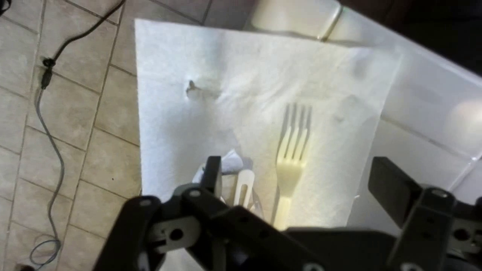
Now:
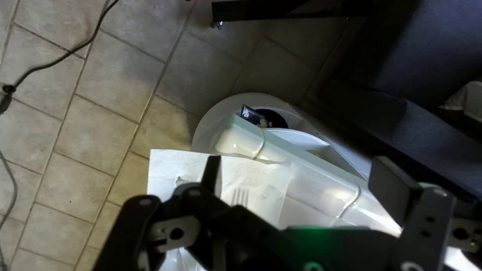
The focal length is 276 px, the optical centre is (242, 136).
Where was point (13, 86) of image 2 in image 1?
[53, 60]
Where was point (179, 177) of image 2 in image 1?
[191, 83]
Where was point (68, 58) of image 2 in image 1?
[101, 25]
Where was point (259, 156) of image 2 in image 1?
[332, 35]
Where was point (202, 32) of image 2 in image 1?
out of view
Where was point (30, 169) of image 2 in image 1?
[74, 146]
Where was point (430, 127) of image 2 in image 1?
out of view
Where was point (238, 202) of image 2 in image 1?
[294, 130]
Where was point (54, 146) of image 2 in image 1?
[94, 122]
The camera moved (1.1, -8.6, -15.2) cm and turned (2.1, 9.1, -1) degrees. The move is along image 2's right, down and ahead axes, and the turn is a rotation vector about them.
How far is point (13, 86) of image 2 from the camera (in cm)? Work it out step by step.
Same point in image 1: (53, 60)
Lens distortion: small
Without the rotation = (53, 60) rotated by (-2.1, -9.1, 1) degrees = (-16, 57)
Disparity in x = -16 - 13 = -29 px
Pixels from centre = -16 - 242 = -258 px
Depth = (focal length · move right - pixels from centre · move ahead) / disparity = (276 · 1.1 - (-258) · (-15.2)) / (-29) = (303.6 - 3921.6) / (-29) = -3618 / (-29) = 124.8 cm
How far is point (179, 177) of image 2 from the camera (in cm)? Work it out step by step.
Same point in image 1: (191, 83)
Lens distortion: small
Without the rotation = (191, 83) rotated by (-2.1, -9.1, 1) degrees = (145, 90)
Disparity in y = 90 - 177 = -87 px
Pixels from centre = 90 - 136 = -46 px
Depth = (focal length · move down - pixels from centre · move ahead) / disparity = (276 · (-8.6) - (-46) · (-15.2)) / (-87) = (-2373.6 - 699.2) / (-87) = -3072.8 / (-87) = 35.3 cm
